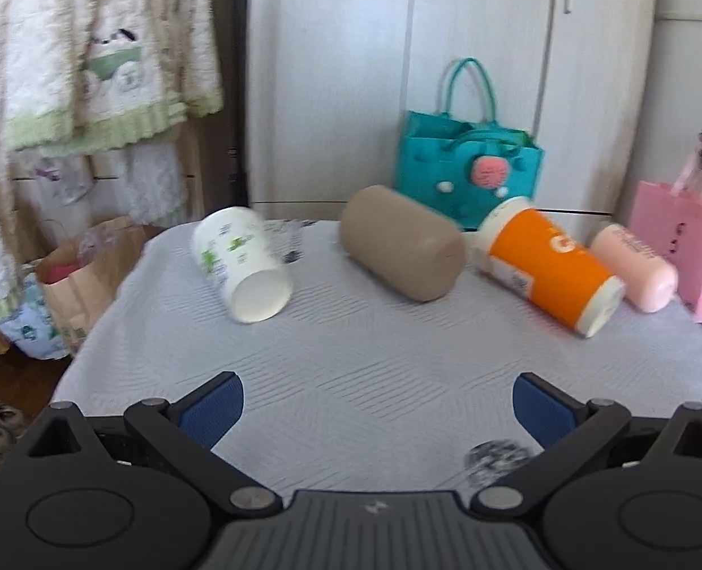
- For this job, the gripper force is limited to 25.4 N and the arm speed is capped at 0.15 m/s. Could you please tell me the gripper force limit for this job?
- The gripper force is limited to 25.4 N.
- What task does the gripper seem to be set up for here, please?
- Probably picking up or righting cups
- Which is at less depth: the spot at pixel [546, 393] or the brown cup located at [403, 251]?
- the spot at pixel [546, 393]
- Does the pink cup located at [634, 268] appear deeper in the image than the paper bag located at [79, 279]? True or false?
- false
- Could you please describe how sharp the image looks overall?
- The image is somewhat soft and slightly blurred, though the main objects are still easy to make out.
- Is the spot at pixel [557, 334] less than 9 in away from where the picture was taken? True or false?
- false
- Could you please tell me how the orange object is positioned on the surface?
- Lying on its side
